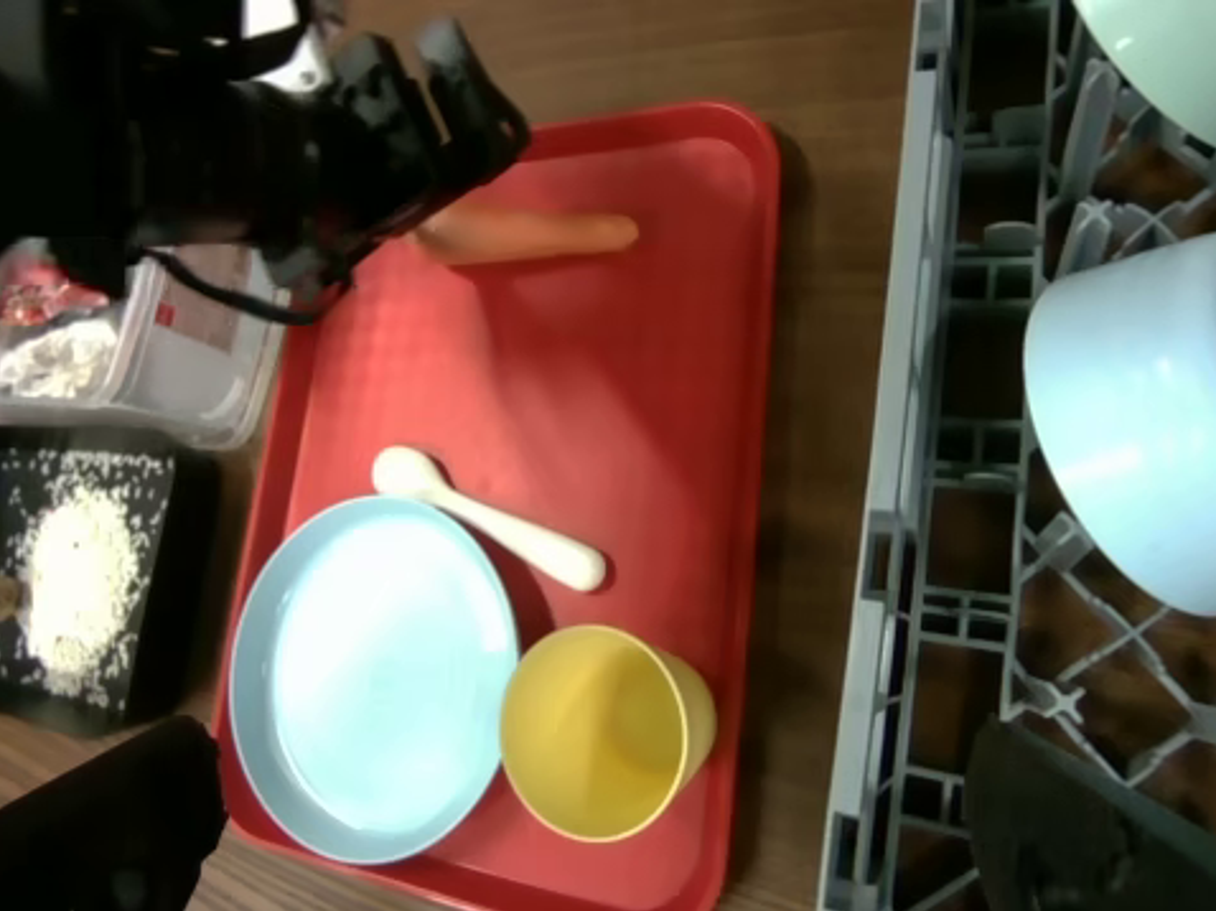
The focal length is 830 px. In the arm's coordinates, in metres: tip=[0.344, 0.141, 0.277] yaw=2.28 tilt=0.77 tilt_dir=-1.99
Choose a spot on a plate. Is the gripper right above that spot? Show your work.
Plate: at (375, 657)
Spot straight below the gripper: (843, 695)
Error right in the picture ≈ -0.244 m
Error up in the picture ≈ 0.014 m
Picture right, in the arm's axes = (cos(yaw), sin(yaw)) = (cos(2.28), sin(2.28)) = (-0.651, 0.759)
Picture up, in the arm's axes = (-sin(yaw), cos(yaw)) = (-0.759, -0.651)
Move = error right · picture right + error up · picture up = -0.244 · (-0.651, 0.759) + 0.014 · (-0.759, -0.651) = (0.148, -0.194) m
Goal = tip + move = (0.344, 0.141) + (0.148, -0.194) = (0.492, -0.053) m
Distance to move = √(0.148² + (-0.194)²) = 0.244 m
Lined up (within 0.02 m)? 0.244 ≥ 0.02, so no
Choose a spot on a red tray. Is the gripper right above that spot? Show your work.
Red tray: at (566, 372)
Spot straight below the gripper: (843, 695)
Error right in the picture ≈ -0.132 m
Error up in the picture ≈ 0.162 m
Picture right, in the arm's axes = (cos(yaw), sin(yaw)) = (cos(2.28), sin(2.28)) = (-0.651, 0.759)
Picture up, in the arm's axes = (-sin(yaw), cos(yaw)) = (-0.759, -0.651)
Move = error right · picture right + error up · picture up = -0.132 · (-0.651, 0.759) + 0.162 · (-0.759, -0.651) = (-0.037, -0.206) m
Goal = tip + move = (0.344, 0.141) + (-0.037, -0.206) = (0.307, -0.065) m
Distance to move = √((-0.037)² + (-0.206)²) = 0.209 m
Lined up (within 0.02 m)? 0.209 ≥ 0.02, so no
